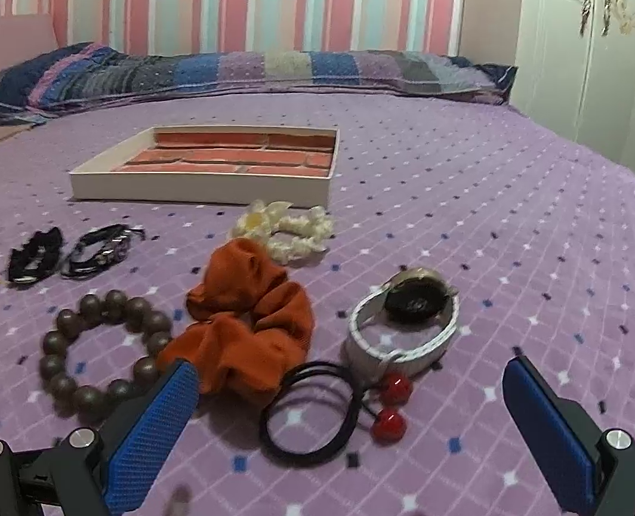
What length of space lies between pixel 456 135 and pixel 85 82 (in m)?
1.349

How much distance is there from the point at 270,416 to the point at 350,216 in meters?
0.237

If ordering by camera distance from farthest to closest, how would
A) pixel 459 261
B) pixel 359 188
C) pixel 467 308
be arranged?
1. pixel 359 188
2. pixel 459 261
3. pixel 467 308

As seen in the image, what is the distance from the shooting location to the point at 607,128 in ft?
4.302

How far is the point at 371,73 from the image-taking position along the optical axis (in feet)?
3.963

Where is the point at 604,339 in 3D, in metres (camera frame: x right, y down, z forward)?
(0.205, 0.059, 0.201)

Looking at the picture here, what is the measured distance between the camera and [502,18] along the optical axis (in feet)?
3.961

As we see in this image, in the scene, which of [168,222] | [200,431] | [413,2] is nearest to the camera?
[200,431]

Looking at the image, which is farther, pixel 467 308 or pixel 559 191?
pixel 559 191

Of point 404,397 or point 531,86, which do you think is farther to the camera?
point 531,86

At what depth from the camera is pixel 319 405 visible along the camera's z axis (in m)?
0.181

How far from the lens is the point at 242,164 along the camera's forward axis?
50.9 centimetres

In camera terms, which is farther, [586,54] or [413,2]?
[413,2]

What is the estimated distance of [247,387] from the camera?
147mm

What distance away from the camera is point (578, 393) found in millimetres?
172

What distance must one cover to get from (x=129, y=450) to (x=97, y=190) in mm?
418

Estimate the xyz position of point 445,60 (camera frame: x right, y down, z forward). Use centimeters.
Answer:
(58.7, -93.7, 148.9)

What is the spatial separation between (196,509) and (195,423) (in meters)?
0.046

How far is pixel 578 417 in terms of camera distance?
0.214 feet

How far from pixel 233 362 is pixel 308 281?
125 mm

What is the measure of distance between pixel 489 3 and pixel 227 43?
1.311 meters

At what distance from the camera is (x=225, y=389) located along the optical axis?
185mm

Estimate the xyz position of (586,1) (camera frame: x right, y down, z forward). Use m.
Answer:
(1.151, -1.144, 0.989)
